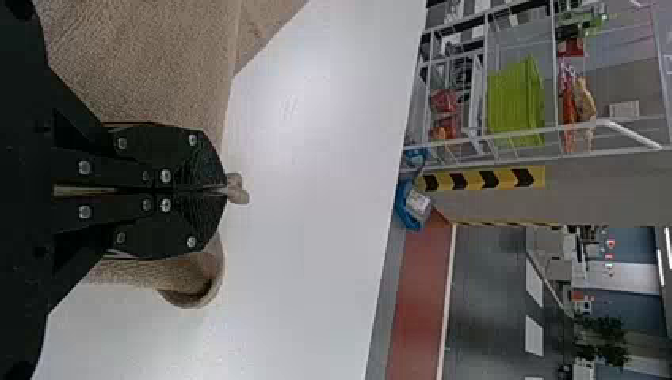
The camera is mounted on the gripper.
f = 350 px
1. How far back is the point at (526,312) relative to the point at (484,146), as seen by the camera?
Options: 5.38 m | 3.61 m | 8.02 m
3.61 m
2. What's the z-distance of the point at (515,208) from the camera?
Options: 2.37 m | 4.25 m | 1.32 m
2.37 m
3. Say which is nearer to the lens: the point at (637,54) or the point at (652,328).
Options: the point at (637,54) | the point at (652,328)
the point at (637,54)
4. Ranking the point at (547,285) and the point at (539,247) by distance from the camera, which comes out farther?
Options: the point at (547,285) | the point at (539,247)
the point at (547,285)
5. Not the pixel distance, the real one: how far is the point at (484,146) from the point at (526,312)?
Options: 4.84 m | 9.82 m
4.84 m
